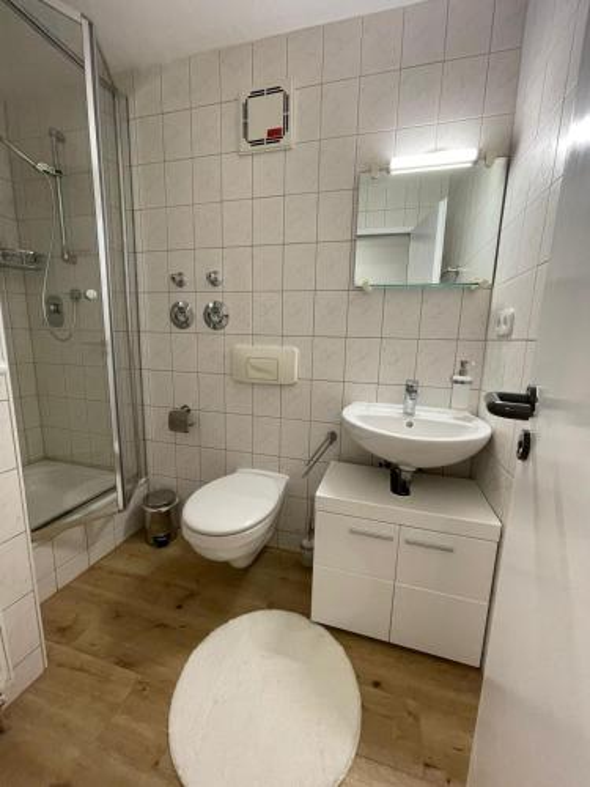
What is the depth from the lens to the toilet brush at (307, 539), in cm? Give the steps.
Opposite edges: (310, 504), (308, 567)
True size across the line of sight ≈ 30.3 cm
Apparent size = √((310 - 308)² + (567 - 504)²) = 63 px
Focal length ≈ 330 px
Distance from the camera = focal length · true size / apparent size = 330 · 30.3 / 63 = 158.7 cm
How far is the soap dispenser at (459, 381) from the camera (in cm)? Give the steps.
Opposite edges: (462, 359), (460, 410)
True size across the line of sight ≈ 21.4 cm
Apparent size = √((462 - 460)² + (410 - 359)²) = 51 px
Distance from the camera = focal length · true size / apparent size = 330 · 21.4 / 51 = 138.5 cm
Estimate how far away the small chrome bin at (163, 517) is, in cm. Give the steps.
Opposite edges: (160, 488), (160, 547)
True size across the line of sight ≈ 31.9 cm
Apparent size = 547 - 488 = 59 px
Distance from the camera = focal length · true size / apparent size = 330 · 31.9 / 59 = 178.4 cm
